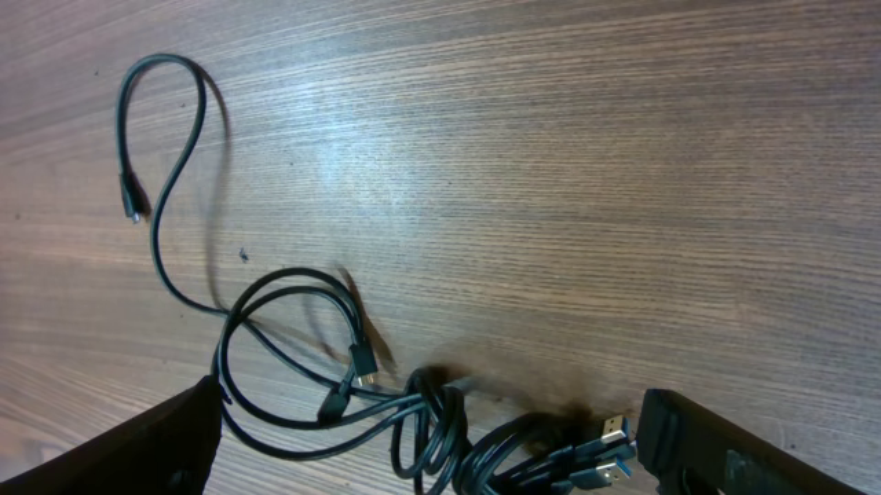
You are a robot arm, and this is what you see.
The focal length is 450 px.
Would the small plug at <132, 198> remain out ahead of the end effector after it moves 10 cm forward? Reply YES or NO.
YES
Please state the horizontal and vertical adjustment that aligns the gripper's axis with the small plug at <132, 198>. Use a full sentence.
It's 26 cm left and 5 cm down in the gripper's frame.
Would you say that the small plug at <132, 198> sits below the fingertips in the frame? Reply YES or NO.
NO.
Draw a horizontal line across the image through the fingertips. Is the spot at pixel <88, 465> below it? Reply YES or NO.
YES.
